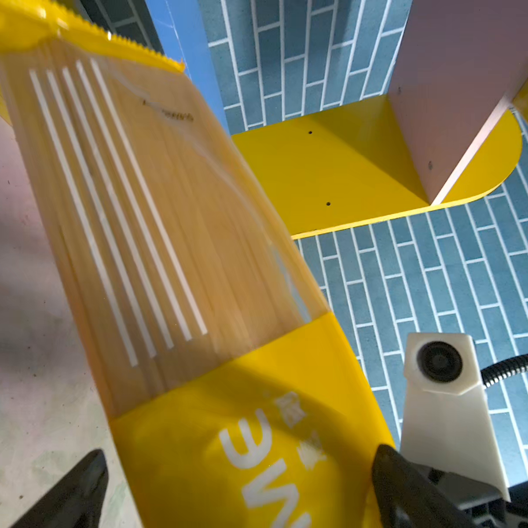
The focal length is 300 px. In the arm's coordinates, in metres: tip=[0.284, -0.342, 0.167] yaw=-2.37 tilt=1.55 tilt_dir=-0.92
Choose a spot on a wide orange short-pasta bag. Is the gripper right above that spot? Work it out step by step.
Wide orange short-pasta bag: pixel (250, 430)
Where the gripper would land: (234, 460)
Gap right in the image ≈ -0.016 m, ignoring height (the point only appears right of the landing spot because of the viewpoint)
Gap up in the image ≈ 0.000 m
Image right, in the arm's axes = (cos(yaw), sin(yaw)) = (cos(-2.37), sin(-2.37)) = (-0.717, -0.697)
Image up, in the arm's axes = (-sin(yaw), cos(yaw)) = (0.697, -0.717)
Move = gap right × image right + gap up × image up = -0.016 × (-0.717, -0.697) + 0.000 × (0.697, -0.717) = (0.011, 0.011) m
New position = tip + move = (0.284, -0.342) + (0.011, 0.011) = (0.295, -0.331) m
Distance to move = √(0.011² + 0.011²) = 0.016 m
Lined up (within 0.02 m)? 0.016 < 0.02, so yes
